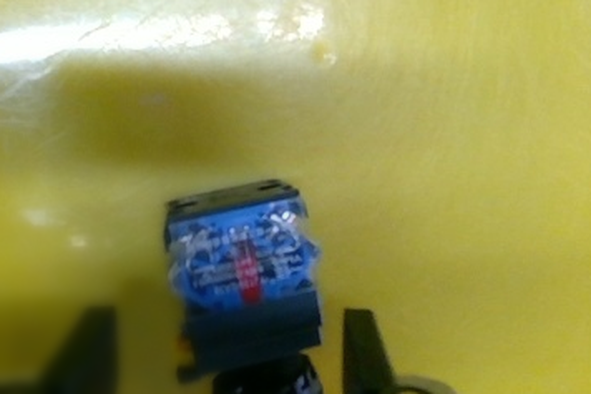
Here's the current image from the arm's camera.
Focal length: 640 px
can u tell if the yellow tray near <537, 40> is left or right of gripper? Right
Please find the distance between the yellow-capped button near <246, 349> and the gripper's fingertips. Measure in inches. 0.4 inches
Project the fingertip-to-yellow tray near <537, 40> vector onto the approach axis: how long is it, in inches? 1.5 inches
